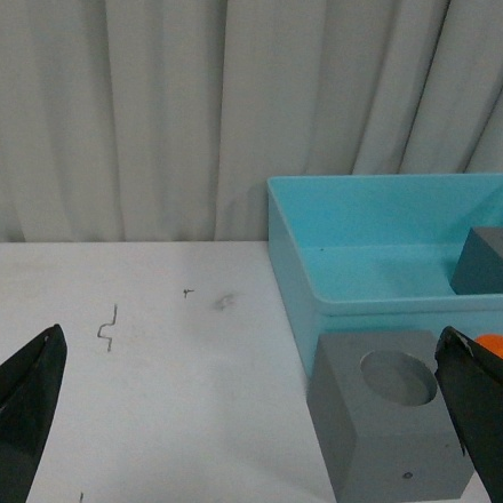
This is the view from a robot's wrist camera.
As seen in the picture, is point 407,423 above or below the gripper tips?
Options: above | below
below

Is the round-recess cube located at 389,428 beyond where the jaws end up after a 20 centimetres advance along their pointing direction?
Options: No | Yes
No

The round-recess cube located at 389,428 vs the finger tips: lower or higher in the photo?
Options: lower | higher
lower

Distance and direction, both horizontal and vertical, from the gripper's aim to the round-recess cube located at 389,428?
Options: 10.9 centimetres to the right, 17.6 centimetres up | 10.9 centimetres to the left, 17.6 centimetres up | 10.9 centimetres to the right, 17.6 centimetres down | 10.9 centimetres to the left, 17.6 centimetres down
10.9 centimetres to the right, 17.6 centimetres down

